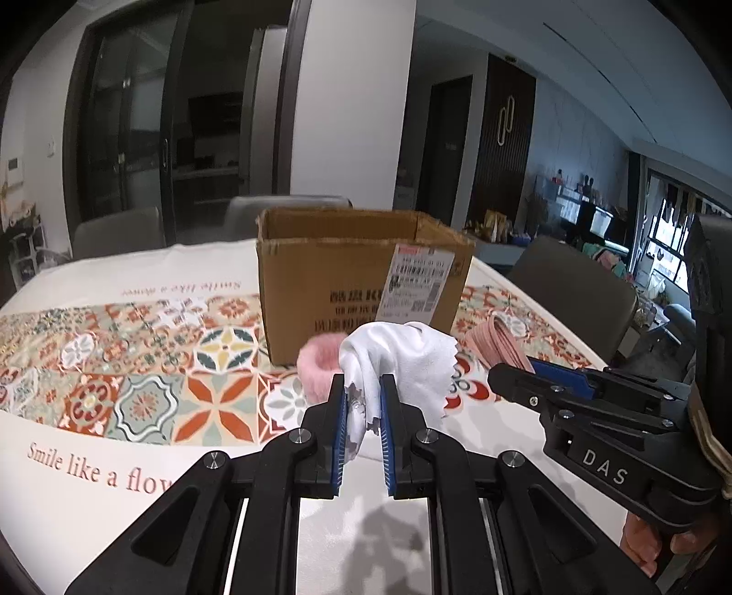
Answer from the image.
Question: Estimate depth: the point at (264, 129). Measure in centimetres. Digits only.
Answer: 124.9

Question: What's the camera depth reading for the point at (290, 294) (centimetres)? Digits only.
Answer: 26.2

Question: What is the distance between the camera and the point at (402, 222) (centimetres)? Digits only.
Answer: 40.4

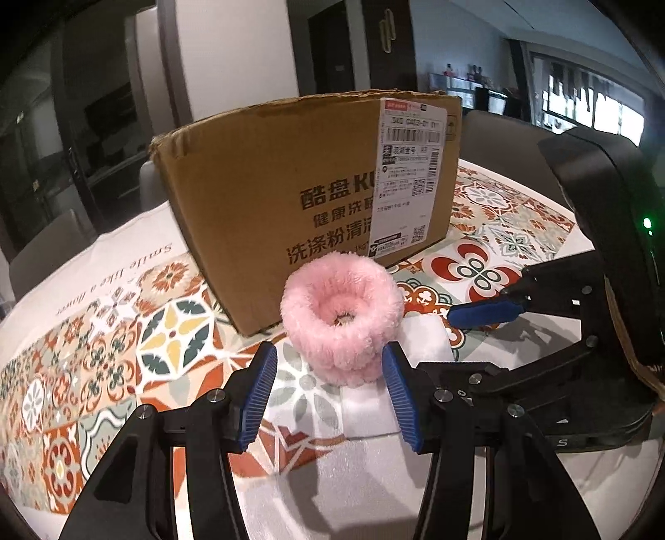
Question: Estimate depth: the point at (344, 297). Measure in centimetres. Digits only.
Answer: 16.4

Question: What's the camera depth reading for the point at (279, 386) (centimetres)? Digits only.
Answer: 15.4

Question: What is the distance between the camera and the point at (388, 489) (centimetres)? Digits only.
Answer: 10.0

